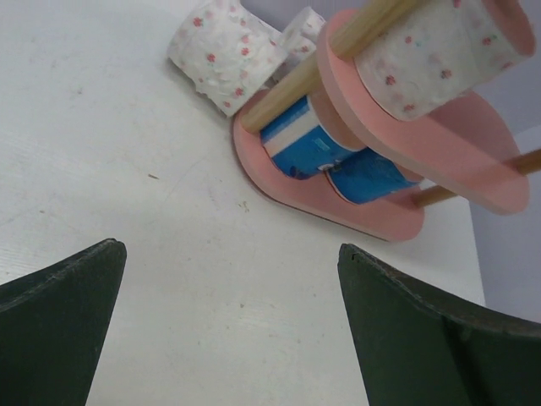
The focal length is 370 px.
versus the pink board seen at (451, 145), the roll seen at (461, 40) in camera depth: closer
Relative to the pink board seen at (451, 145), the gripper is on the left.
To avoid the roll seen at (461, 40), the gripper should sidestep left.
